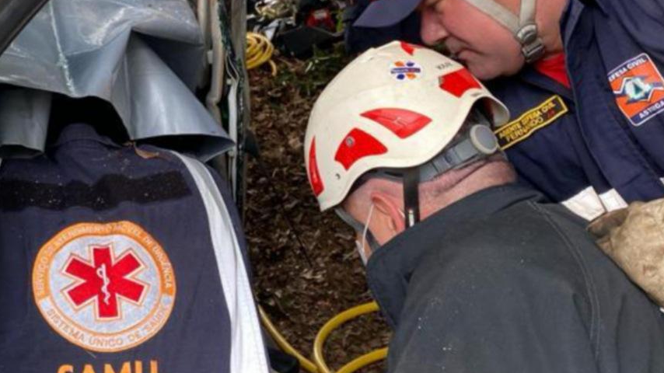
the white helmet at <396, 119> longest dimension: 0.9 feet.
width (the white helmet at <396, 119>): 0.6 feet.
